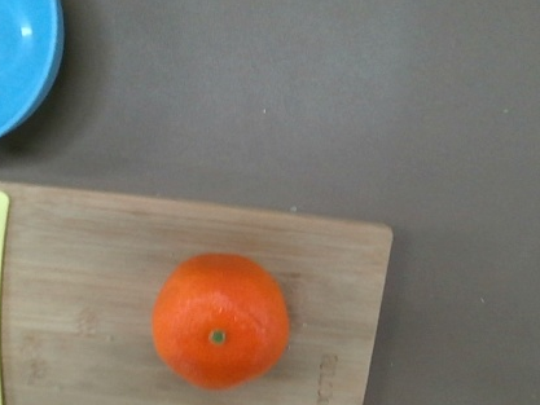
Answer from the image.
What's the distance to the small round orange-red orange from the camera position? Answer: 10.0 inches.
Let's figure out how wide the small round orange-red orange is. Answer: 2.9 inches.
